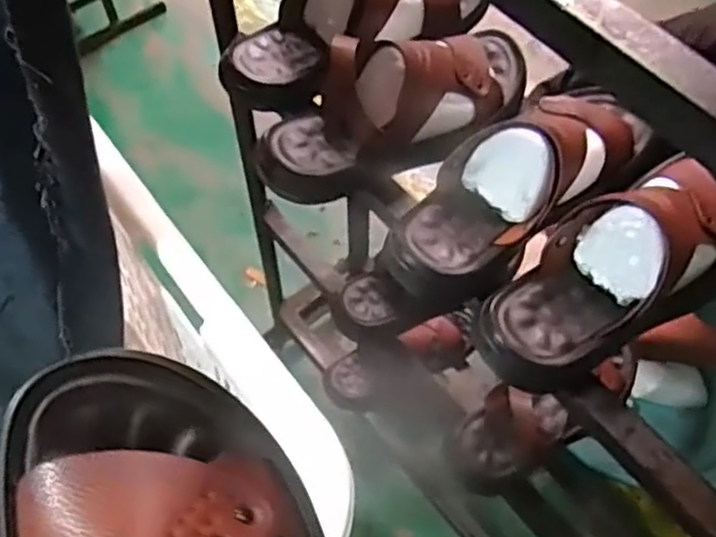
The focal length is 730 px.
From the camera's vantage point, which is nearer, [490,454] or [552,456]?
[490,454]

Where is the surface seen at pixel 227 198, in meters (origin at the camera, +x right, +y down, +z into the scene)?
(-0.290, -0.156, 1.619)

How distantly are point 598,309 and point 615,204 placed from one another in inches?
3.42

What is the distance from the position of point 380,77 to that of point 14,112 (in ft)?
0.98

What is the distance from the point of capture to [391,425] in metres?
1.26

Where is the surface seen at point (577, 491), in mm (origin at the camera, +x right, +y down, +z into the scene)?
(377, 383, 1253)

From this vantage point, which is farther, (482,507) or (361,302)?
(482,507)

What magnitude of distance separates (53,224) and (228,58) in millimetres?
244

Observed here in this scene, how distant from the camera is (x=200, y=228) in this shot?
60.01 inches

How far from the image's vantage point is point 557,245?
0.60m

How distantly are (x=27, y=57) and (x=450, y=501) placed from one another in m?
0.99

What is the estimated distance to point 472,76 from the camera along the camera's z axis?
0.69 meters

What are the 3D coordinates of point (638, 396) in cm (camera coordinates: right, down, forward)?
(52.2, 23.8, 135.5)

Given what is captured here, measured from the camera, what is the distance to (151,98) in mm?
1708

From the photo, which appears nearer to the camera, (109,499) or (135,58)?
(109,499)

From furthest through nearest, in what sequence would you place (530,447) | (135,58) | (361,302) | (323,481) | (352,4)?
(135,58)
(361,302)
(530,447)
(352,4)
(323,481)

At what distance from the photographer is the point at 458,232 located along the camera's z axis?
62.1cm

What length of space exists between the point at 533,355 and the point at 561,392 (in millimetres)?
52

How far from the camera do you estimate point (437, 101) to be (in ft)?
2.14

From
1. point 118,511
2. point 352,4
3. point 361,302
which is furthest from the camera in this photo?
point 361,302

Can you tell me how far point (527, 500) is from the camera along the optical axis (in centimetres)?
81.8

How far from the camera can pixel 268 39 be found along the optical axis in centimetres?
75.1

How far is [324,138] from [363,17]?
0.408 ft
